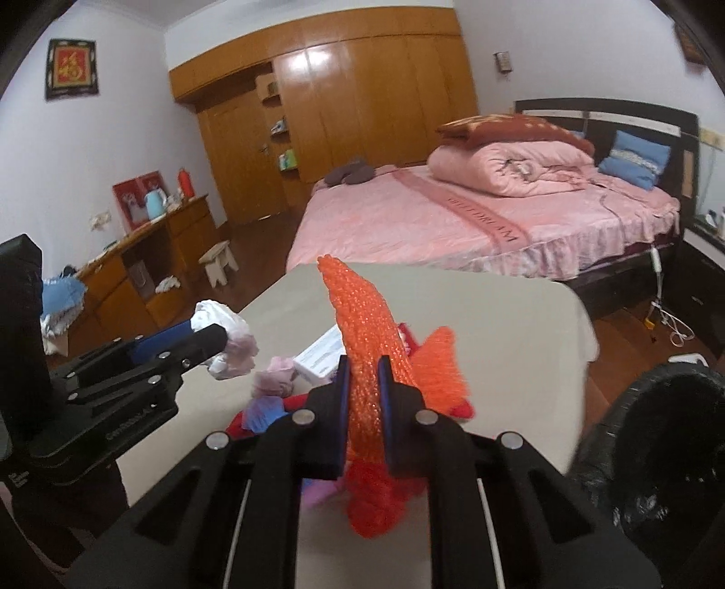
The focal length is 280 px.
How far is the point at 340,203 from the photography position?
1.296m

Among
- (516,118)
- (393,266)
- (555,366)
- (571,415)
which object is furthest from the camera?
(516,118)

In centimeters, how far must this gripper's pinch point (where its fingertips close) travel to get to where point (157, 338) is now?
14.4

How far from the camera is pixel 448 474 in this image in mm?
55

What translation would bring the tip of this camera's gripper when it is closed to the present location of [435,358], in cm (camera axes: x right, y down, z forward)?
(5.8, 1.3, 9.1)

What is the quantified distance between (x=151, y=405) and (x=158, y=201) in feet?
7.211

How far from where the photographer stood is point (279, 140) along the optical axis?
9.423 ft

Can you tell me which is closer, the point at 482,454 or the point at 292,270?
the point at 482,454

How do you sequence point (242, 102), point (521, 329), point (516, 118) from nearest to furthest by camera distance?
1. point (521, 329)
2. point (516, 118)
3. point (242, 102)

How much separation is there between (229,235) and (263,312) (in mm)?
3342

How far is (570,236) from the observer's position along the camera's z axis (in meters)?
0.695

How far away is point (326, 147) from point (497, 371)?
312.7 cm

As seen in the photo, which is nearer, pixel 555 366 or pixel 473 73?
pixel 555 366

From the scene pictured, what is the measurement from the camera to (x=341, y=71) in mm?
2311

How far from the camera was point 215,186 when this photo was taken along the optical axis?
3.283 meters

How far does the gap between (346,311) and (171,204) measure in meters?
2.384

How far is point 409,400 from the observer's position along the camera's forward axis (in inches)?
3.59

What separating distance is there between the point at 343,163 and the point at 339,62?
126.2 cm

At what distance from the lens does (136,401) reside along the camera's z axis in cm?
7.7

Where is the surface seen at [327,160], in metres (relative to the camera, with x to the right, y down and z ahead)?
(-0.417, -1.560, 2.863)

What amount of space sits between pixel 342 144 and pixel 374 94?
0.713m

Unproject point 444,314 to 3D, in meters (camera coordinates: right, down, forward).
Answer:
(0.113, 0.023, 0.379)

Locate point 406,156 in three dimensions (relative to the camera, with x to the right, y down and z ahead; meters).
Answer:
(0.496, -1.652, 2.921)

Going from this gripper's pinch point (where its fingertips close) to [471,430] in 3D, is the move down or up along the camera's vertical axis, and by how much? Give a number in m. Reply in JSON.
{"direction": "down", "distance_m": 0.089}

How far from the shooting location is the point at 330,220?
1062mm

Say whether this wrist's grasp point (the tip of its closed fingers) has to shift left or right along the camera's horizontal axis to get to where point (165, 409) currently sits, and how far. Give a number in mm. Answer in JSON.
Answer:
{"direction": "left", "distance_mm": 89}

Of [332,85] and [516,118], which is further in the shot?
[332,85]
